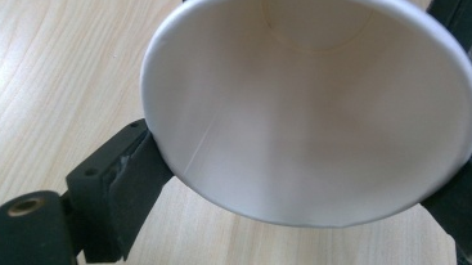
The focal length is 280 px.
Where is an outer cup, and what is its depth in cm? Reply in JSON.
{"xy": [313, 103], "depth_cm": 12.1}
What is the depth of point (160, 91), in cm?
7.5
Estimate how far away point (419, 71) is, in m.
0.074
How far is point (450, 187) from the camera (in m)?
0.074
